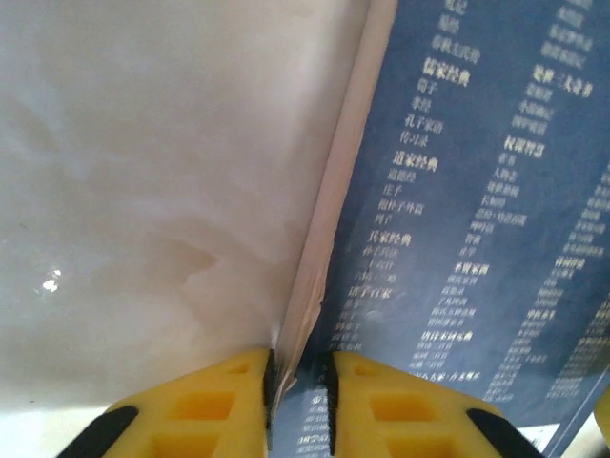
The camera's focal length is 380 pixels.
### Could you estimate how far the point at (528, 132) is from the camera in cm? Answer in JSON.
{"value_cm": 8.0}

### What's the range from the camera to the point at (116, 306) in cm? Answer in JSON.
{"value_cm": 7.8}

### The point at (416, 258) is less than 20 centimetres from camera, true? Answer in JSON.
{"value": true}

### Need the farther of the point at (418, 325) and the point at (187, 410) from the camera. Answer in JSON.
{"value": "point at (418, 325)"}

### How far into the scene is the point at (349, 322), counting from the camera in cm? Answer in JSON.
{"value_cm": 8.9}

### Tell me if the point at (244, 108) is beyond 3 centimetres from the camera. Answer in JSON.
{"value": true}

